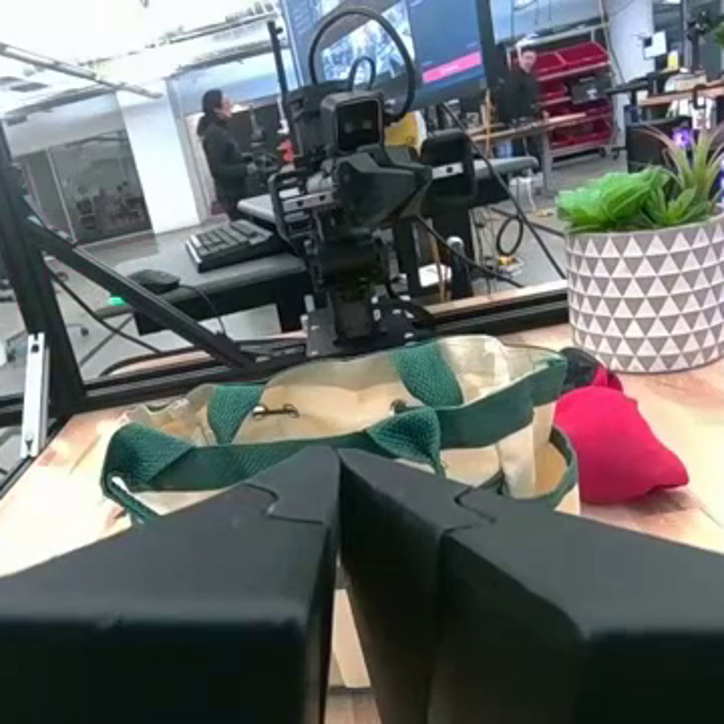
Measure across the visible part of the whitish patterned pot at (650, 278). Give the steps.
Physical span ≈ 12.0 cm
Edge pixels: (650, 233), (655, 371)
Span in the image = sqrt((655 - 650)^2 + (371 - 233)^2) = 138 px
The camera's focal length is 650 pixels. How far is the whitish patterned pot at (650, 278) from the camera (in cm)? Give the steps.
Depth = focal length * physical span / span in the image = 650 * 12.0 / 138 = 56.5 cm
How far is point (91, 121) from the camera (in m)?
4.742
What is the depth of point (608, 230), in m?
0.566
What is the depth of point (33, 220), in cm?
73.4
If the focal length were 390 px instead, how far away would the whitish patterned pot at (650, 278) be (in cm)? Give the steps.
Depth = focal length * physical span / span in the image = 390 * 12.0 / 138 = 33.9 cm
